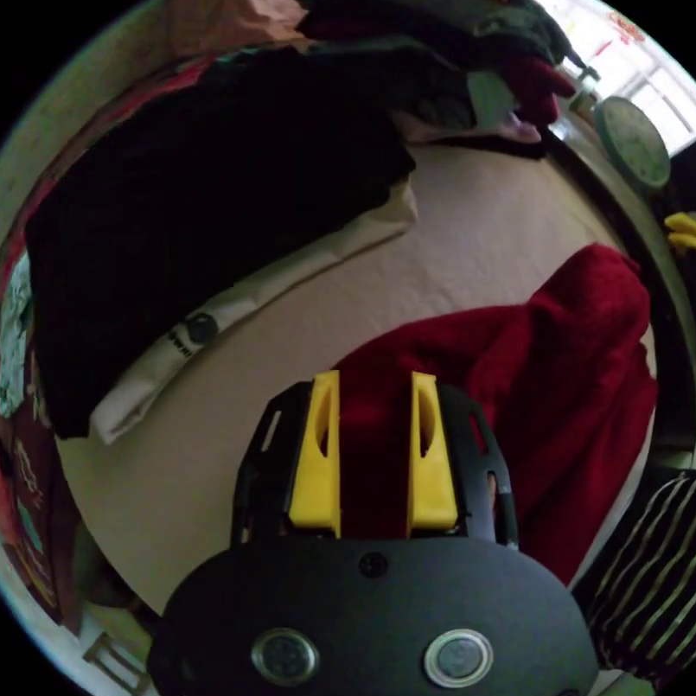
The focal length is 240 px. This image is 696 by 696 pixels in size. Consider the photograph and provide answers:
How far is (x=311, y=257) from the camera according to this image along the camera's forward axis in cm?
19.6

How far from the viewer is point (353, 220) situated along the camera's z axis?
0.669 ft

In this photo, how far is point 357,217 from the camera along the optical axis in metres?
0.205

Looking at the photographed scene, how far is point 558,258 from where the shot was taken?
211mm

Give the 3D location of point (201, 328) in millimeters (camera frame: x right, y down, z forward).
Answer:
(-118, -18, 178)

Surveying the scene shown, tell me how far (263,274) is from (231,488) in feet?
0.556

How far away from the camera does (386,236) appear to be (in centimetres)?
20.2

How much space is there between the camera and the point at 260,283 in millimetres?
190

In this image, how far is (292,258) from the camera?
0.196 metres

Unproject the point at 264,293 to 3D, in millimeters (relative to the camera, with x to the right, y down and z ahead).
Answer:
(-67, -44, 188)

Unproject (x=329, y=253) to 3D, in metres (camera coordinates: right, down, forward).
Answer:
(-0.016, -0.079, 0.197)

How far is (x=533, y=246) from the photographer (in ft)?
0.699

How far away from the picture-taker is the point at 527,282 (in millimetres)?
196
